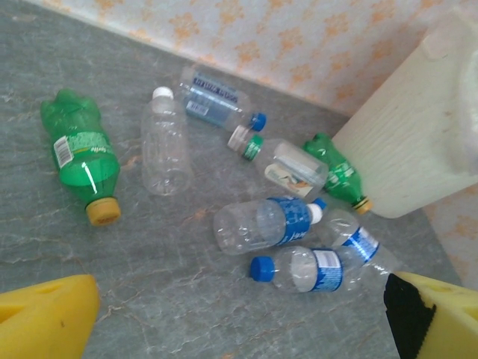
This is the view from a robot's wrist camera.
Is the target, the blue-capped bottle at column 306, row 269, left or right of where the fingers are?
right
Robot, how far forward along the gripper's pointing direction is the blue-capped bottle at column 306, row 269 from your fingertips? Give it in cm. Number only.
20.5
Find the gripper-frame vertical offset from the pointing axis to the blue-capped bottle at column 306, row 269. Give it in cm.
down 18.0
